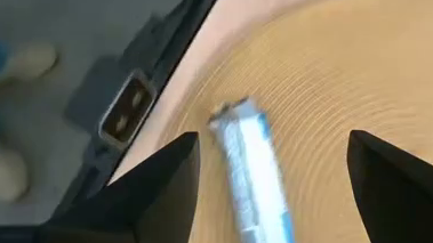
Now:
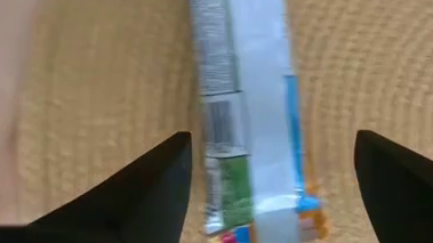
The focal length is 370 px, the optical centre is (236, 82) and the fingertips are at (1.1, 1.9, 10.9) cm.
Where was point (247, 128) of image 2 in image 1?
out of view
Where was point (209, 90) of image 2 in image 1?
[243, 225]
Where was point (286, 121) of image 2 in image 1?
[285, 240]
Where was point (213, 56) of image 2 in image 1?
[243, 206]
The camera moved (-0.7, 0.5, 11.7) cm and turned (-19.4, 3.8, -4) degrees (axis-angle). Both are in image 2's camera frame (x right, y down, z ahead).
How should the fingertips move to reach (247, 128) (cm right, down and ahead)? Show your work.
In image 1: out of view, so can't triangulate
Estimated depth ≈ 11.0 cm
Right of the camera = (x - centre x) × depth / focal length = (247 - 236) × 11.0 / 370 = 0.3 cm
Down from the camera = (y - centre y) × depth / focal length = (128 - 82) × 11.0 / 370 = 1.4 cm
From the fingertips = (right, down, depth) - fingertips = (0.3, 1.4, 11.0) - (1.1, 1.9, 10.9) = (-0.8, -0.5, 0.1) cm
Would the fingertips close on that exact spot? yes
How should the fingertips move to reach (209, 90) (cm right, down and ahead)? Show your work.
In image 1: (243, 225)
Lens distortion: small
Without the rotation = (243, 225) rotated by (19.4, -3.8, 4) degrees = (213, 93)
Disparity in x = 213 - 209 = 4 px, too small to triangulate
Estimated depth ≈ 11.0 cm
Right of the camera = (x - centre x) × depth / focal length = (209 - 236) × 11.0 / 370 = -0.8 cm
Down from the camera = (y - centre y) × depth / focal length = (90 - 82) × 11.0 / 370 = 0.2 cm
From the fingertips = (right, down, depth) - fingertips = (-0.8, 0.2, 11.0) - (1.1, 1.9, 10.9) = (-1.9, -1.7, 0.1) cm
Would the fingertips close on that exact spot? maybe
